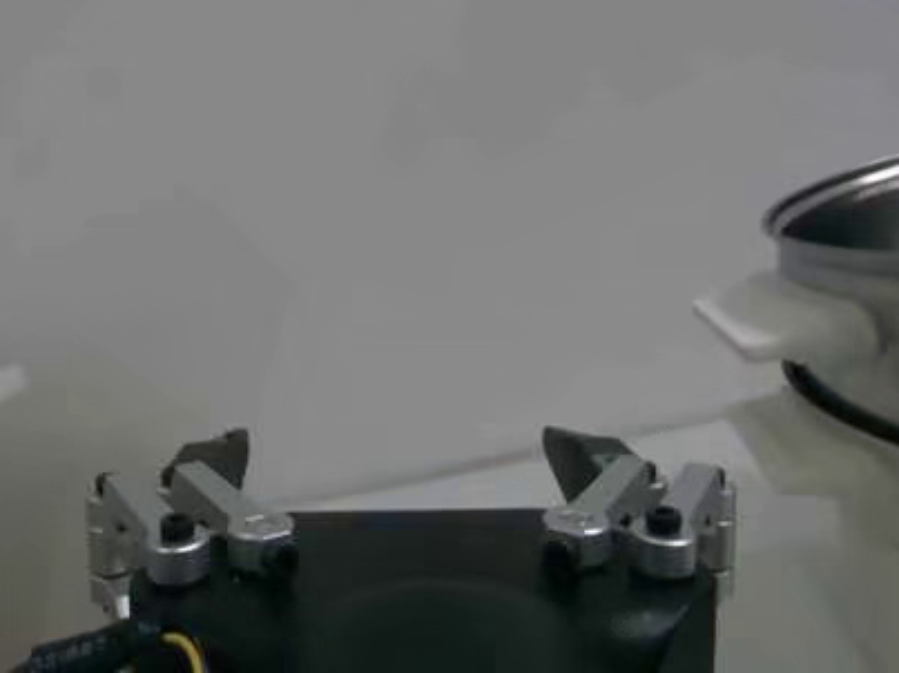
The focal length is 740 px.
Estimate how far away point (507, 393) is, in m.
0.670
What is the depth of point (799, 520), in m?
0.477
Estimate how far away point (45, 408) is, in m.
0.732
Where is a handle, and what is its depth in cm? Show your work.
Pixel: (777, 322)
Edge pixels: (696, 314), (872, 322)
Size in the image = √((872 - 696)² + (322 - 314)²) = 176 px
Physical size ≈ 7.4 cm
Depth = focal length · physical size / size in the image = 740 · 7.4 / 176 = 31.1 cm
